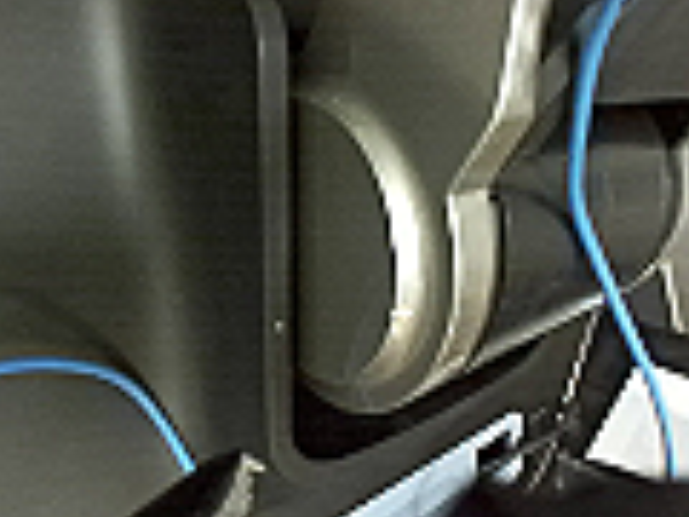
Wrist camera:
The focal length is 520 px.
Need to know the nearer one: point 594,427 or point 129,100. point 129,100
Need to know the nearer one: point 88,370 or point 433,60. point 433,60
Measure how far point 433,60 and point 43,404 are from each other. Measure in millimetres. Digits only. 155
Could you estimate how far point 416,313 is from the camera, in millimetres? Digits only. 146
